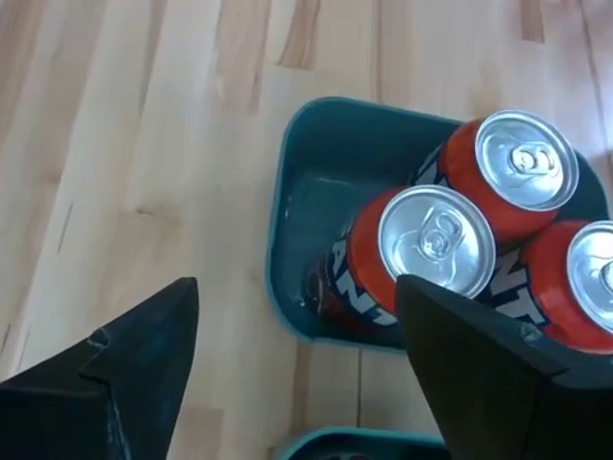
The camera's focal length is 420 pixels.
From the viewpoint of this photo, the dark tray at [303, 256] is 29.5 cm away.
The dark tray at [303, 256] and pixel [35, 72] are 24.4 cm apart.
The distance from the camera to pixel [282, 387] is 27.1 cm.
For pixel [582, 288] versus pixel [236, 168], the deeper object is pixel [236, 168].
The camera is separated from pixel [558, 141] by 21.7 cm.
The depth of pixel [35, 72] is 29.4 cm.
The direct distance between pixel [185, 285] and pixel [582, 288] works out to 18.1 cm.
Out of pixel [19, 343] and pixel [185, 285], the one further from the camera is pixel [19, 343].
